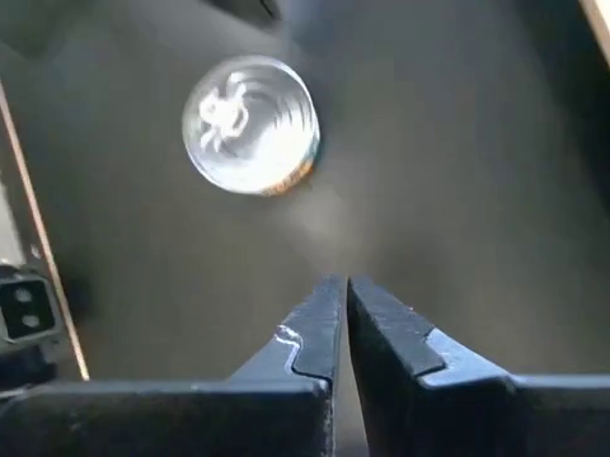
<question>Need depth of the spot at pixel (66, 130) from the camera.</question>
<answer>323 mm.</answer>
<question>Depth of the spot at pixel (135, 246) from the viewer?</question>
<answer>306 mm.</answer>
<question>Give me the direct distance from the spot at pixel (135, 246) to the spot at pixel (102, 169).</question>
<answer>66 mm.</answer>
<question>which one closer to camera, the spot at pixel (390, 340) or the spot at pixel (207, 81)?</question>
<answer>The spot at pixel (390, 340).</answer>
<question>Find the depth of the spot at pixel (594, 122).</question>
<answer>252 mm.</answer>
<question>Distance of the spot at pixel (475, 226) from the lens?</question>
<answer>262 mm.</answer>
